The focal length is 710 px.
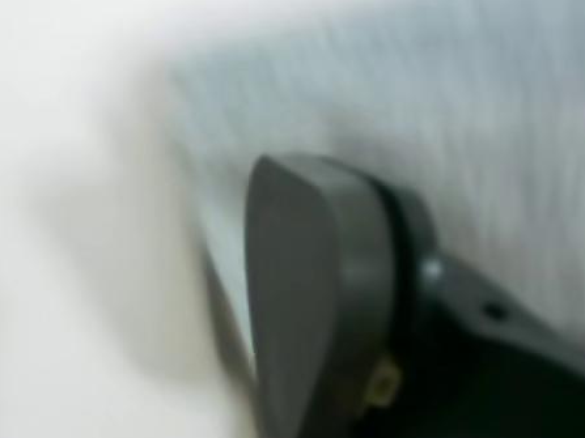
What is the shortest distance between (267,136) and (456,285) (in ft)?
0.368

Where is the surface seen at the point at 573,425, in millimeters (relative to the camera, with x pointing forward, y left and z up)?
(71, -24, -18)

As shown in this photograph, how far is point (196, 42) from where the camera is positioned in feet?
0.647

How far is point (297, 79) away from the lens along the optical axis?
0.638 ft

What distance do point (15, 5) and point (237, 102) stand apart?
7.3cm

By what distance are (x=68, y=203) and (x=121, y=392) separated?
5.6 centimetres

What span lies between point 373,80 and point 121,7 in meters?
0.072

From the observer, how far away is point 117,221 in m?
0.197

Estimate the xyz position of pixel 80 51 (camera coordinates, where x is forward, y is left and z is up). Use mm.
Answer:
(198, 60, 48)

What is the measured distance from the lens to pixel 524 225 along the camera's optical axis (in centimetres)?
18.6

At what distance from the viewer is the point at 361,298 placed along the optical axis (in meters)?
0.082

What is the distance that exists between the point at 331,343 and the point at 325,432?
1.4 centimetres

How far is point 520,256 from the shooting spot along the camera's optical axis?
7.29 inches

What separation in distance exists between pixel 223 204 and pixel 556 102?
0.081 metres

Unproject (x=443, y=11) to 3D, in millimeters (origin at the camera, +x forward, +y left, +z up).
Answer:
(194, -35, 51)

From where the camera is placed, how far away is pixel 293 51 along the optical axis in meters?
0.195

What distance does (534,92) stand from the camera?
0.191 m

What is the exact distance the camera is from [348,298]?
0.267 ft
